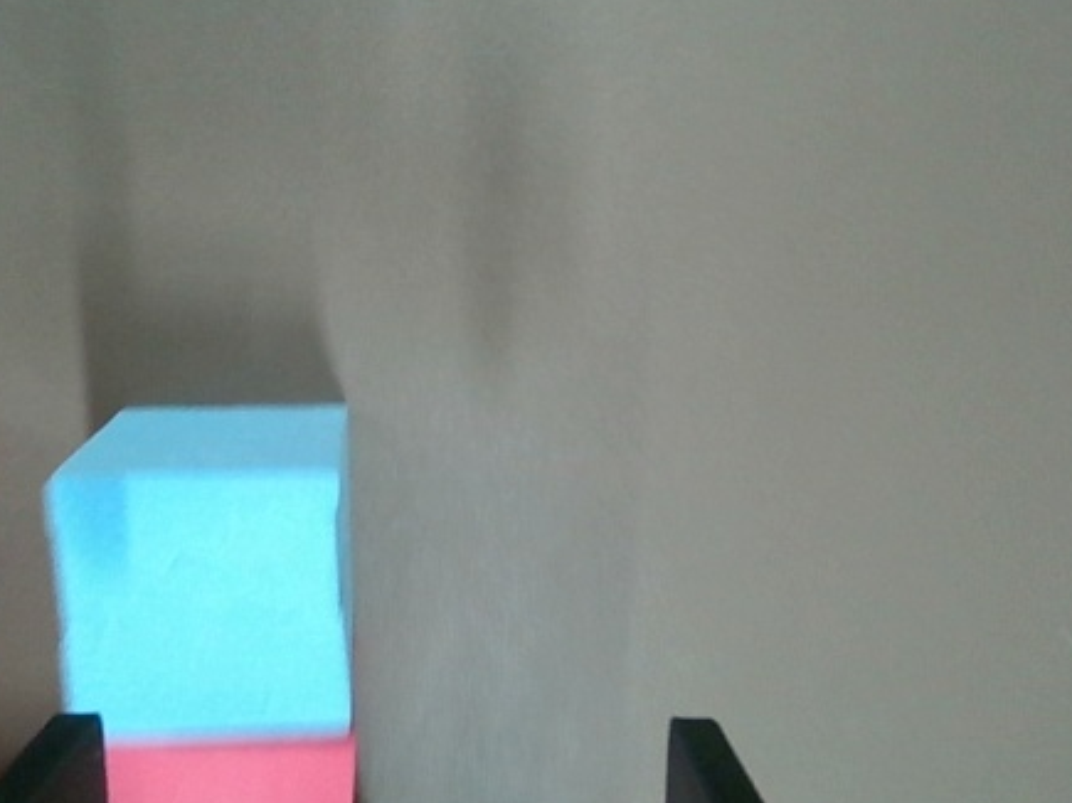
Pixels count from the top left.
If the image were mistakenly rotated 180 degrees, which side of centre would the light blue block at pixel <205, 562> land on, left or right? Right
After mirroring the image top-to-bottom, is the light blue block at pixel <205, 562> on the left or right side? Left
